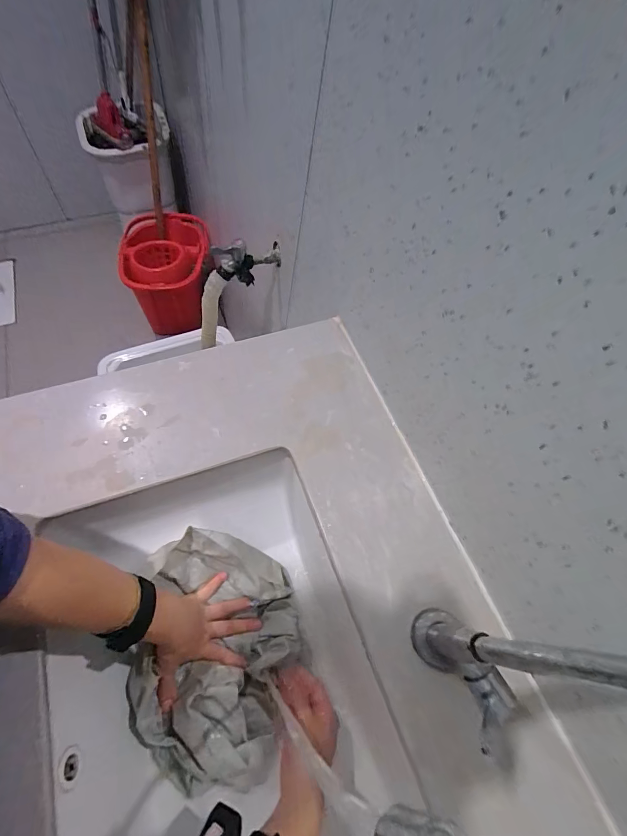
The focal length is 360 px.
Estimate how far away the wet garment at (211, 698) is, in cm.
44.0
